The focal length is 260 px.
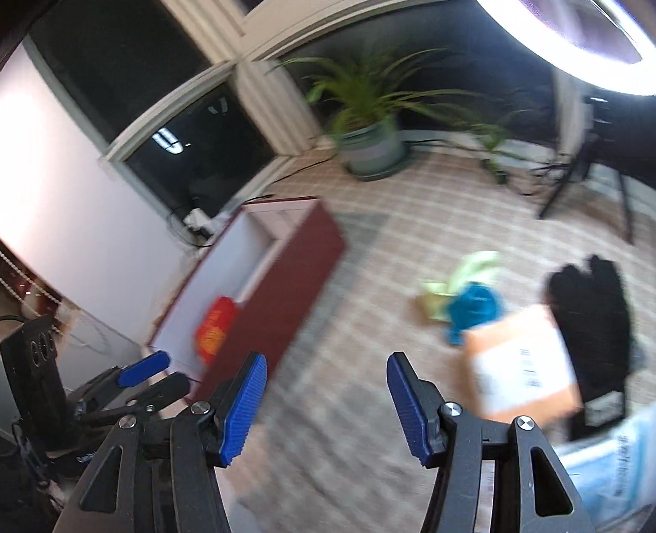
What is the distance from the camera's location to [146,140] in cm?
47.6

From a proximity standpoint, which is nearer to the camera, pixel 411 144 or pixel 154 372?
pixel 154 372

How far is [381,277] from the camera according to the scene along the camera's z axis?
0.345 metres

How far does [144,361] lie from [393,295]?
0.289m

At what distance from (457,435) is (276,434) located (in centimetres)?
27.6

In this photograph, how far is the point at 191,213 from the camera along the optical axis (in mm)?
584

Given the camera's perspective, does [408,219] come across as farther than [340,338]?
Yes

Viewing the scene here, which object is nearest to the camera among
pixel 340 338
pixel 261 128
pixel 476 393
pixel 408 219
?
pixel 476 393

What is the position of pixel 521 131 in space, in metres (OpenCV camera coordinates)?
(0.349, -0.257, 0.334)

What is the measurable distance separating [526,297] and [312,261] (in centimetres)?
27.4

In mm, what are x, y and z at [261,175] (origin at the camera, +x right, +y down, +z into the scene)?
(-195, -273, 728)

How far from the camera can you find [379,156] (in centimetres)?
45.1

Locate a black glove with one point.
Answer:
(592, 317)

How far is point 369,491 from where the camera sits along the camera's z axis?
183 mm

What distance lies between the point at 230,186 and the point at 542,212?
2.379 feet

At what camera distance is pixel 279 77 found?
1.865ft

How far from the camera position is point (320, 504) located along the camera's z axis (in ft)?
0.620

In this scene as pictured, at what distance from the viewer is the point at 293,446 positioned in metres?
0.247
